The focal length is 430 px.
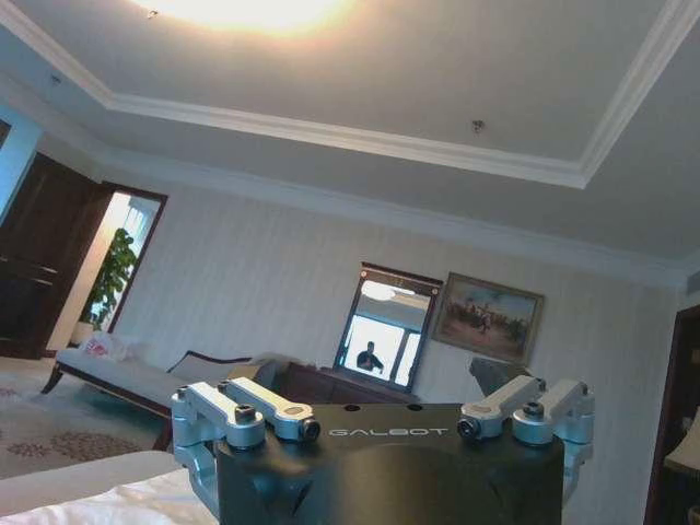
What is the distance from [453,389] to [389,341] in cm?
64.4

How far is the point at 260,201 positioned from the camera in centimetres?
433.7

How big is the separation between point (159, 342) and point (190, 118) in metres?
2.129

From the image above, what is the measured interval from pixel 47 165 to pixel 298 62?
10.277 feet

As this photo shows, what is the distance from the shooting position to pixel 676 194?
2506mm

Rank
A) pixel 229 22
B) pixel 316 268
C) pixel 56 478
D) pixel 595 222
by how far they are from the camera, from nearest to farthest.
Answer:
1. pixel 56 478
2. pixel 229 22
3. pixel 595 222
4. pixel 316 268

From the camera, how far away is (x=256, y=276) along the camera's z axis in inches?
162.76

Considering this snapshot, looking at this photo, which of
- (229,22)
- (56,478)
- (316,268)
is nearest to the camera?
(56,478)

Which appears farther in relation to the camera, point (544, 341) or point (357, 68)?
point (544, 341)

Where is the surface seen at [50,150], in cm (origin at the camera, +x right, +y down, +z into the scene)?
(-302.0, -118.8, 429.1)

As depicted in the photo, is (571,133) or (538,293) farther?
(538,293)

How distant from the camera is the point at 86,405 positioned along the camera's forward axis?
353.3cm

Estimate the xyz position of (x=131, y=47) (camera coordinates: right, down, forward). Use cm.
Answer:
(-152.6, -153.6, 296.7)

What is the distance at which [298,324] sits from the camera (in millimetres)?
3918

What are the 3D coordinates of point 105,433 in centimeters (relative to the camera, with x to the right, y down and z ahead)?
(-174.9, 117.5, 304.0)

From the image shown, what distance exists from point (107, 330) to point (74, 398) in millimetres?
888

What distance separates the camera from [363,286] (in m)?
3.853

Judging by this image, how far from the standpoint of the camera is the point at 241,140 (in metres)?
3.619

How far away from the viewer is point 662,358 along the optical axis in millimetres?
3220

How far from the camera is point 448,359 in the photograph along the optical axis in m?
3.554

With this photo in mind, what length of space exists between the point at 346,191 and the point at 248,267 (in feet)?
3.897

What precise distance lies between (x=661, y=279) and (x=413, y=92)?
8.205ft

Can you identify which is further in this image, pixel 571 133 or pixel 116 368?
pixel 116 368
